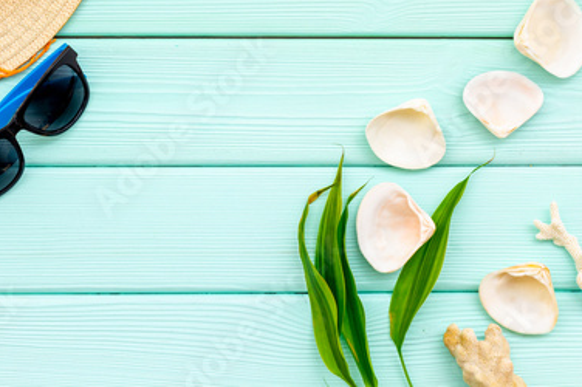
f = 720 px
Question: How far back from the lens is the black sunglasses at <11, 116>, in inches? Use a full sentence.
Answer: The black sunglasses at <11, 116> is at a depth of 21.2 in.

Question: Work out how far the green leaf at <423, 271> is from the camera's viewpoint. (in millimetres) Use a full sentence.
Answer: In camera coordinates, the green leaf at <423, 271> has a depth of 551 mm.

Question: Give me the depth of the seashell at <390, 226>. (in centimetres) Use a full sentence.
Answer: Along the camera's viewing axis, the seashell at <390, 226> is 55.6 cm out.

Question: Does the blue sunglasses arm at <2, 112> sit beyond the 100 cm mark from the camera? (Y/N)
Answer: N

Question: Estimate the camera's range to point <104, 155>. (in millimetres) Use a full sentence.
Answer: The camera is separated from point <104, 155> by 559 mm.

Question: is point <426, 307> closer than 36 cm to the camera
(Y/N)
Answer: N

